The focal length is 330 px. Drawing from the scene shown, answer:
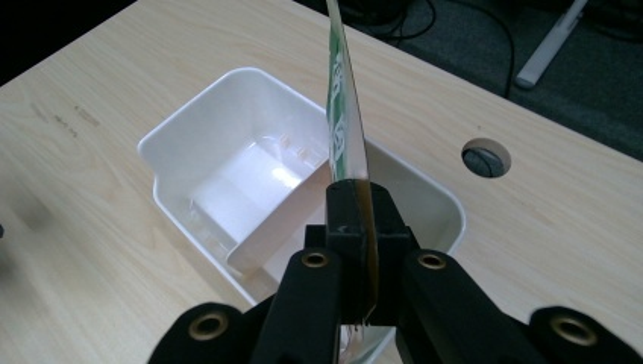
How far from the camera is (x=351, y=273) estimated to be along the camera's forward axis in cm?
7.9

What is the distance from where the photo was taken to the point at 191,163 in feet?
1.02

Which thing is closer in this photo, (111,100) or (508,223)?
(508,223)

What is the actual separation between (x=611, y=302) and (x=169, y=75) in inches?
20.50

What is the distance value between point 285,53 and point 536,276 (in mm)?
371

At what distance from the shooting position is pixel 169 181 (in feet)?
0.99

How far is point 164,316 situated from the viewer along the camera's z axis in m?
0.29

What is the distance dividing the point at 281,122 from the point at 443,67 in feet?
3.91

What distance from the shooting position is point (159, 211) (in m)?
0.34

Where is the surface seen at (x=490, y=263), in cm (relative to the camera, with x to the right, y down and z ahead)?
(14.9, 7.2, 28.9)

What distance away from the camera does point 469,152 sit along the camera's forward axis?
36.3 centimetres

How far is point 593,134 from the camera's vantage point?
1131mm

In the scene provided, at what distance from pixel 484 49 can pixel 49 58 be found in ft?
4.71

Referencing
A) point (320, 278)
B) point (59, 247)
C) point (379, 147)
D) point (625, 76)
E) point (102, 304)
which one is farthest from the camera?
point (625, 76)

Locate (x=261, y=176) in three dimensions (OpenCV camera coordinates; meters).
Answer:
(-0.062, -0.005, 0.343)

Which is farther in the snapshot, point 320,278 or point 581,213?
point 581,213

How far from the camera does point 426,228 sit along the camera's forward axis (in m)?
0.26

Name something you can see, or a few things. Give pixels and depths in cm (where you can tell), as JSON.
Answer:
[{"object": "packet", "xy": [343, 114]}, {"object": "bin", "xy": [188, 129], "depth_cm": 29.0}]
